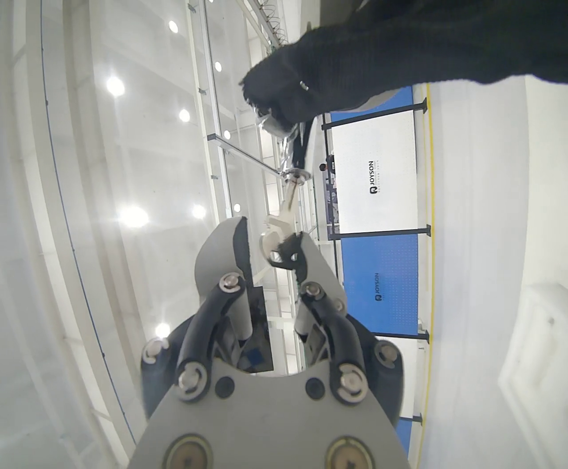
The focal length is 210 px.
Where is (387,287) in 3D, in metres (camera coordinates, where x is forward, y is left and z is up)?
(2.772, -1.532, -0.652)

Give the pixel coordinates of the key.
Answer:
(287, 214)

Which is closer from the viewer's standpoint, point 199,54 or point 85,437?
point 85,437

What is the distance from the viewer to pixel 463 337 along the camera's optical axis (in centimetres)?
173.7

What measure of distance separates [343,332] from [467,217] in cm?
217.5

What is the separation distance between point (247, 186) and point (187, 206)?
198.0 centimetres

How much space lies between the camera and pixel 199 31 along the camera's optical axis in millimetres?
4078

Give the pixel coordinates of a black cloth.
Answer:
[376,48]

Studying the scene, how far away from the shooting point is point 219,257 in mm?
108

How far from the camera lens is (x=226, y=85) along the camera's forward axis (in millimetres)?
4898

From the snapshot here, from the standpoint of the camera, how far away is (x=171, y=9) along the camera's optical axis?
12.621 feet

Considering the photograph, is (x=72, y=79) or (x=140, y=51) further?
(x=140, y=51)

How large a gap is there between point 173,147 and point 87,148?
1.388 m

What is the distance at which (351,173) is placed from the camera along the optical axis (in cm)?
266.2

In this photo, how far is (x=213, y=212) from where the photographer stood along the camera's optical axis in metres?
4.777

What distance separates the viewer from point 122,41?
3.303 meters

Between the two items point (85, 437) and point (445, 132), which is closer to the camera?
point (445, 132)

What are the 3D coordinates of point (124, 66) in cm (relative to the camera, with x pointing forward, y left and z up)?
(337.6, 250.8, 292.2)

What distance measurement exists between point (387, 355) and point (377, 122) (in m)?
3.030
